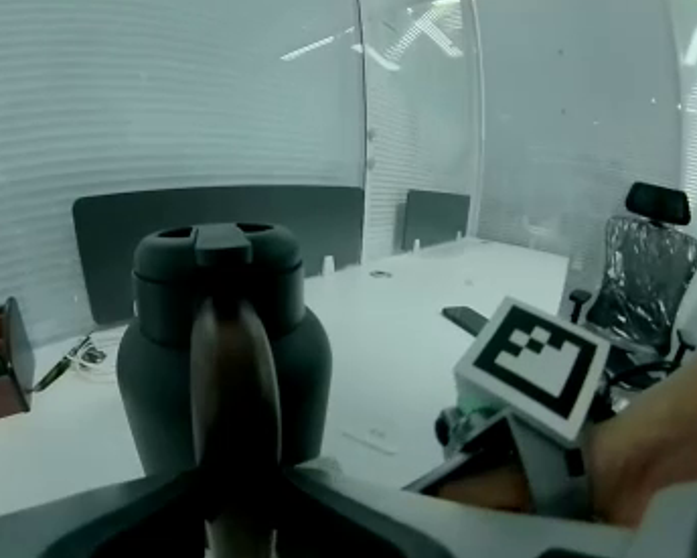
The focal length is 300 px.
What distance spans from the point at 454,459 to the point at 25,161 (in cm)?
66.8

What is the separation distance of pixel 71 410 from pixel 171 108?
588mm

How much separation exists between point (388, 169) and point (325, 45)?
47.2 cm

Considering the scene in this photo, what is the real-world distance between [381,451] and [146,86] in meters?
0.717

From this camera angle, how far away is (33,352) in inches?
13.01

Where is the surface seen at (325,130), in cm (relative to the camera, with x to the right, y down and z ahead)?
(-4.8, -42.5, 86.7)

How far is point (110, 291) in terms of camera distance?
0.434 m

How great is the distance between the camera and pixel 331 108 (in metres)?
0.870

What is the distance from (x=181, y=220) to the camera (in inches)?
20.92

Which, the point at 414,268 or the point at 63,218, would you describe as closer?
the point at 63,218

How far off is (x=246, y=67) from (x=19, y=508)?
2.869 ft

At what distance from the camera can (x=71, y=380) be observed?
29.2cm

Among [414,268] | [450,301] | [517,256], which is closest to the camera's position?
[450,301]

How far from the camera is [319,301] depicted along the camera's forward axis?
0.697 meters

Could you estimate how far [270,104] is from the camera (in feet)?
2.305

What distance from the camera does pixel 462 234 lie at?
188.6 cm

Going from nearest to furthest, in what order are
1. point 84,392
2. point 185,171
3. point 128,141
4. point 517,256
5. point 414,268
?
point 84,392
point 128,141
point 185,171
point 414,268
point 517,256

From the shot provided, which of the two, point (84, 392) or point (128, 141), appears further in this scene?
point (128, 141)

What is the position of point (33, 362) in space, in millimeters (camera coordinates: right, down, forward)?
(-477, 120, 293)

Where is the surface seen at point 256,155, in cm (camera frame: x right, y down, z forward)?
(-20.5, -30.4, 70.1)

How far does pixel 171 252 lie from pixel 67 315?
528 millimetres

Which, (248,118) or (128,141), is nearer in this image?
(128,141)

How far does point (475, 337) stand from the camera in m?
0.610
